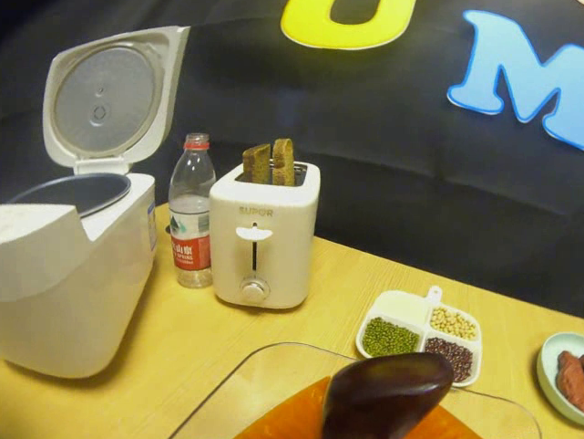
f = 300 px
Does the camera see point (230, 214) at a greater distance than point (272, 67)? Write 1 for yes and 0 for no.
0
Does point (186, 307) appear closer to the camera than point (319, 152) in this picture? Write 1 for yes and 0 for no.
1
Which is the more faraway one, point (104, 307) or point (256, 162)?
point (256, 162)
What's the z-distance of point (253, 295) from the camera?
The camera is 0.337 meters from point (253, 295).
